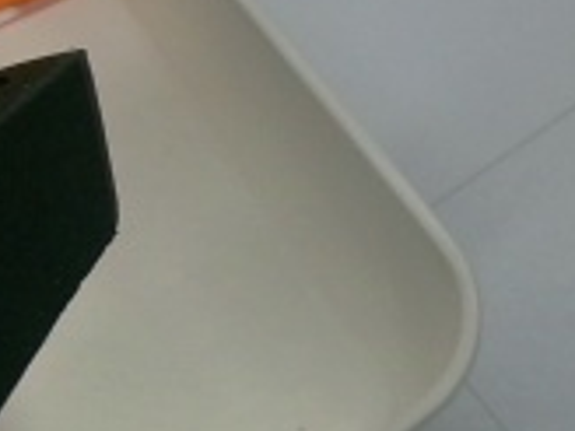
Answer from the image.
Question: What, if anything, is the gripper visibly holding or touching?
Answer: Nothing that can be seen.

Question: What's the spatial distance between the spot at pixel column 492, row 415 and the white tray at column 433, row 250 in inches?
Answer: approximately 3.8 inches

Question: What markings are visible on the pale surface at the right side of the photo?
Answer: Thin, dark straight lines run across the pale surface.

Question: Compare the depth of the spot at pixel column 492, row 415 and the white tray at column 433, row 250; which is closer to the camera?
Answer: the white tray at column 433, row 250

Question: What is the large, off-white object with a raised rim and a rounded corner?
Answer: It appears to be a shallow tray or bin.

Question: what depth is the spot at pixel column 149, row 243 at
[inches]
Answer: approximately 9.3 inches

